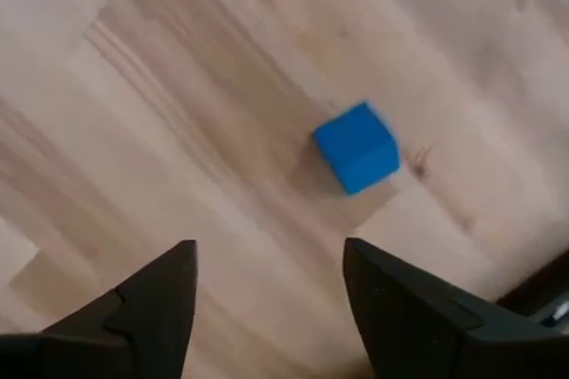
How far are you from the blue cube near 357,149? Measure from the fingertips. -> The gap is 4in.
